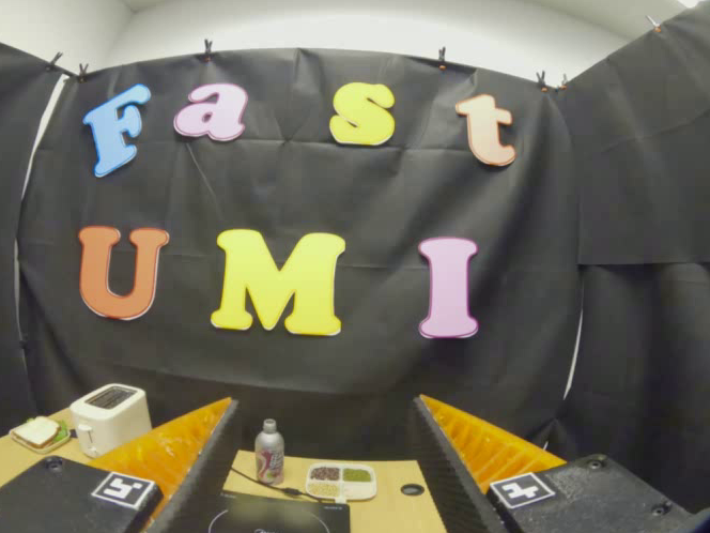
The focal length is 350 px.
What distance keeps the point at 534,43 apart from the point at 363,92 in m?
1.149

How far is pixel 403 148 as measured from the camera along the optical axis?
39.05 inches

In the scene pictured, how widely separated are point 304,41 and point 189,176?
0.849 m

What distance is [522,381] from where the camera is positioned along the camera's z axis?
34.91 inches

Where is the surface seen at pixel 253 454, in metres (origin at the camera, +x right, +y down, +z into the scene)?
(-0.251, 0.559, 0.749)

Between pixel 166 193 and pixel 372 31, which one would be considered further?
pixel 372 31

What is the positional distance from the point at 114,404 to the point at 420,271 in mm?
879

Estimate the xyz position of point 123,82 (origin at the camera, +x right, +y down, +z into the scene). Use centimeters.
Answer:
(-87.7, -82.9, 92.7)

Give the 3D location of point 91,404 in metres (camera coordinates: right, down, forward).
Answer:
(-0.596, 0.364, 0.557)

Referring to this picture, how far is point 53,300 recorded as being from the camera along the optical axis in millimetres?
791

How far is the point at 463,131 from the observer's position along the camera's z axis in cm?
100.6

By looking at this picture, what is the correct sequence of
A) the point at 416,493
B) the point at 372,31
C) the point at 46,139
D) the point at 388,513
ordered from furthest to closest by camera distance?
the point at 372,31, the point at 46,139, the point at 416,493, the point at 388,513

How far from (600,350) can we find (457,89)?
106.6cm

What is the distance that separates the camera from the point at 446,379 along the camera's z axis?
0.898 metres

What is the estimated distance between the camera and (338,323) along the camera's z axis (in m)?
0.912

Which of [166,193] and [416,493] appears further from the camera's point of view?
[166,193]

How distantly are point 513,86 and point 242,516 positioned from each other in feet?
5.421

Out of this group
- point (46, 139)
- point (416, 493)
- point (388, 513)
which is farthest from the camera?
point (46, 139)

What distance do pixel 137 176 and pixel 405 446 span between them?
1252 mm

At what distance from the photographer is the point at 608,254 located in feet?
2.617

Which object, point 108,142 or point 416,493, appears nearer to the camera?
point 416,493

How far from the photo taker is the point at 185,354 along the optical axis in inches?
34.12

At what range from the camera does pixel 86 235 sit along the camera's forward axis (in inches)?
32.86
